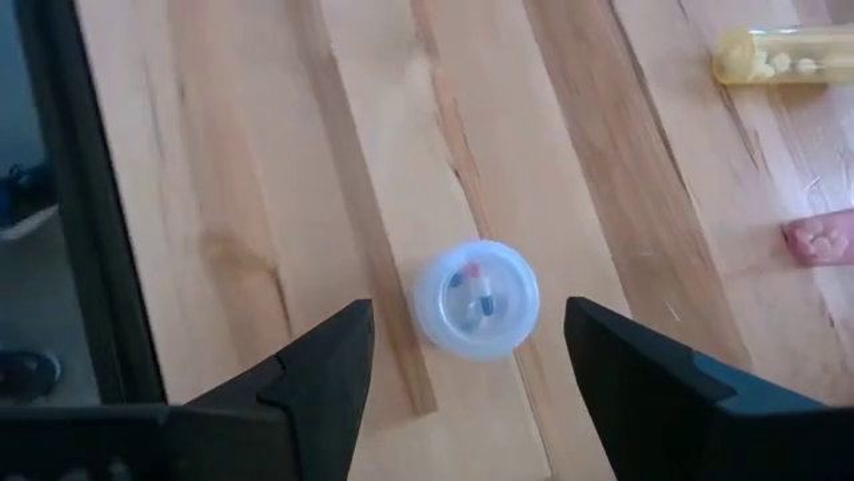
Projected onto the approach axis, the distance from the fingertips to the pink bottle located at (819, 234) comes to 3.2 inches.
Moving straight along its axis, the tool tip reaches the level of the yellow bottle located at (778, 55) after 4.7 inches.
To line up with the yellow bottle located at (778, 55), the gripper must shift right.
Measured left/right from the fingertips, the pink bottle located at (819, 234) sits 6.3 inches to the right.
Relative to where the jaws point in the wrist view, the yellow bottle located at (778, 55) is 2.6 inches up.
